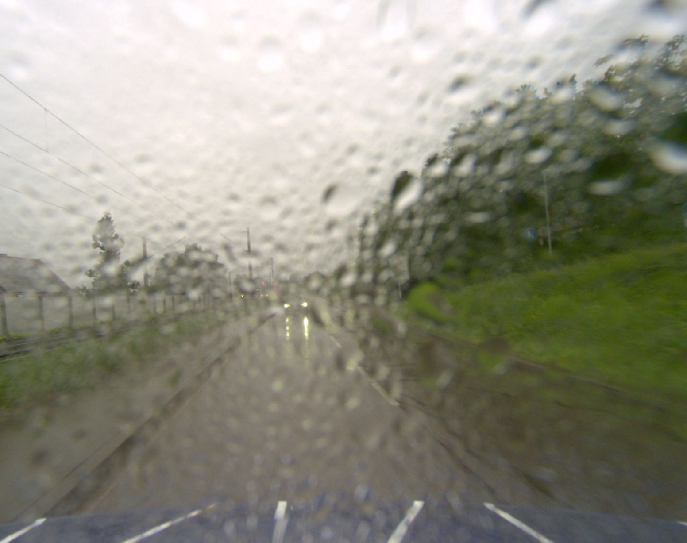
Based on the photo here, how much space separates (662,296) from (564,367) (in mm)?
3475

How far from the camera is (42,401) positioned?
5057 mm

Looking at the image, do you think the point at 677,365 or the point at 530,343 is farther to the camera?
the point at 530,343

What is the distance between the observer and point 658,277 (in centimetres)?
1009

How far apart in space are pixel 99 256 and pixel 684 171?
160ft

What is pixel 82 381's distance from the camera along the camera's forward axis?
6.17 metres

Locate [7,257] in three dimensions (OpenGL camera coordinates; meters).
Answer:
(-35.64, 1.56, -37.71)

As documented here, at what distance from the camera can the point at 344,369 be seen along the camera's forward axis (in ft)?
28.3

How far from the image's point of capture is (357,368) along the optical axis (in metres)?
8.42

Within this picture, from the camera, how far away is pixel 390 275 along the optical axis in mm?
29226

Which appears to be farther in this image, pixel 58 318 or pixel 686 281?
pixel 58 318

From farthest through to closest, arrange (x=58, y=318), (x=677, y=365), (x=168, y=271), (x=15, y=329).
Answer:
1. (x=168, y=271)
2. (x=58, y=318)
3. (x=15, y=329)
4. (x=677, y=365)

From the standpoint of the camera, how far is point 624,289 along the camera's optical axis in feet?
34.1

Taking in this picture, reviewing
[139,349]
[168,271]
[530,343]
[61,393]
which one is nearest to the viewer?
[61,393]

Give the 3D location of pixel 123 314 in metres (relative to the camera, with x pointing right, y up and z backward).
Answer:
(-15.78, -3.04, -26.39)

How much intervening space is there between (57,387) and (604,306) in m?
11.3

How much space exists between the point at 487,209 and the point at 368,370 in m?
25.7

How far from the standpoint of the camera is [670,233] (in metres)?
18.8

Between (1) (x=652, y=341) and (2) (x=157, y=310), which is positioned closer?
(1) (x=652, y=341)

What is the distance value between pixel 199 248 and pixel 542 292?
50.9 metres

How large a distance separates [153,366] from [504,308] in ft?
29.9

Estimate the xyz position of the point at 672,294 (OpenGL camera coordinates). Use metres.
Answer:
(6.52, -0.53, -9.34)

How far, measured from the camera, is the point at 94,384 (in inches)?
248
